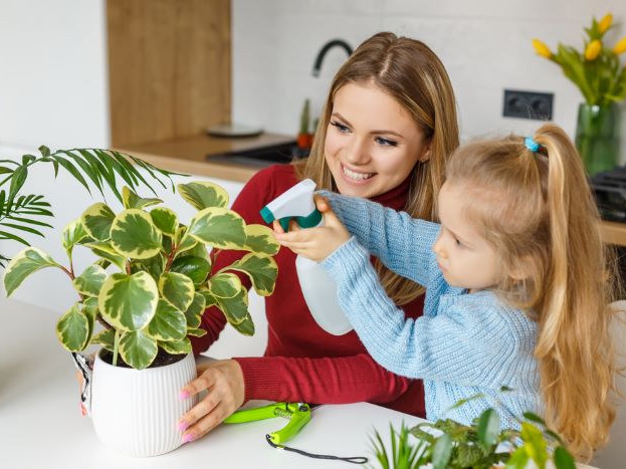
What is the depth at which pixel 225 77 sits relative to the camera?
307 centimetres

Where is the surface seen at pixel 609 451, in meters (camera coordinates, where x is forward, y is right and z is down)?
(1.34, 0.47, 0.34)

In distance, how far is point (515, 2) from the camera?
246 cm

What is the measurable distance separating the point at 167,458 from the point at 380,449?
10.4 inches

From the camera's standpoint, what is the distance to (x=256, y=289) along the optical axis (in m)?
1.08

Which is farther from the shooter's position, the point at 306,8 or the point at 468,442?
the point at 306,8

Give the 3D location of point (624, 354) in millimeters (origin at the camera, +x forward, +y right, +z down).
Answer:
(1304, 478, 184)

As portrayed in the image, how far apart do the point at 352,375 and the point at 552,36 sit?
1.53 m

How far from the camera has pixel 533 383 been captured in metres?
1.19

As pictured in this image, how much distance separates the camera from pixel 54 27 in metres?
2.71

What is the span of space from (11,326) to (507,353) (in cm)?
82

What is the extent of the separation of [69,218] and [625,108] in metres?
1.74

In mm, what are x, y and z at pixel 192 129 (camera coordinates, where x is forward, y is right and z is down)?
(2985, -422, -369)

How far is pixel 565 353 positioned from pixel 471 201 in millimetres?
239

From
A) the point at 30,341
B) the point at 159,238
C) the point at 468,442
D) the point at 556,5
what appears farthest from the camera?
the point at 556,5

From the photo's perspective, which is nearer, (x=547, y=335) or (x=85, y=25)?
(x=547, y=335)

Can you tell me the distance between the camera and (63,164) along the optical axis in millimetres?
1077

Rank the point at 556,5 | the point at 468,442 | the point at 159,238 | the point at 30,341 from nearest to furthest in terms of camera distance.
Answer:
1. the point at 468,442
2. the point at 159,238
3. the point at 30,341
4. the point at 556,5

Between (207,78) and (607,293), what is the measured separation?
1988mm

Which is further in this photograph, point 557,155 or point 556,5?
point 556,5

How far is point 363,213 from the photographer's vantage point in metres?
1.30

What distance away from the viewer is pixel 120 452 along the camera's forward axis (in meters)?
1.05

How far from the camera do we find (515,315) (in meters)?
1.14
